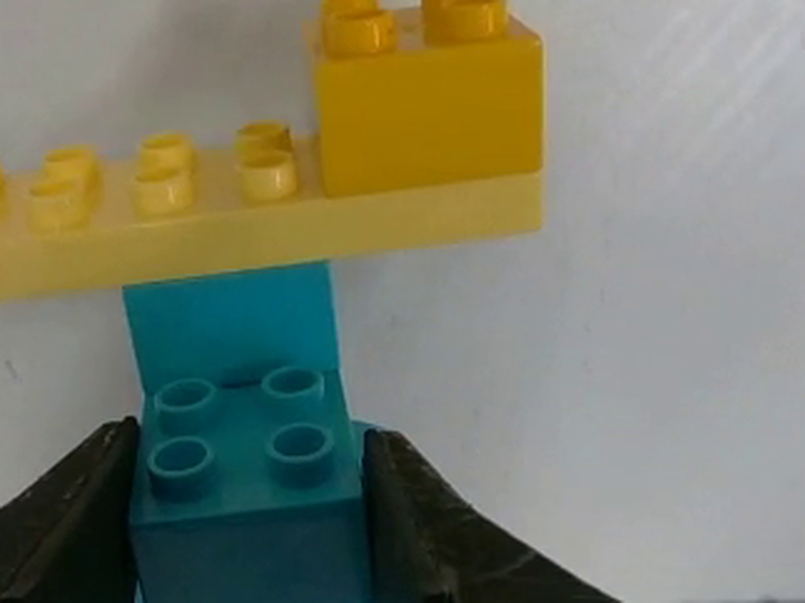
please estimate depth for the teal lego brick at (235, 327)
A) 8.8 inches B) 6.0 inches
B
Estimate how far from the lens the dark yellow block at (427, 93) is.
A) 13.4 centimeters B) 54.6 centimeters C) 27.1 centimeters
A
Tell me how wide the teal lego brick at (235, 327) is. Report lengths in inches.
0.7 inches
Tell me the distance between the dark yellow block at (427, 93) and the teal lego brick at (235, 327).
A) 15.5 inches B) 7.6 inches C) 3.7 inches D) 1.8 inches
D
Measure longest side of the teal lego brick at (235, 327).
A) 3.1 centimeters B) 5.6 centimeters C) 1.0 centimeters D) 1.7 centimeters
A
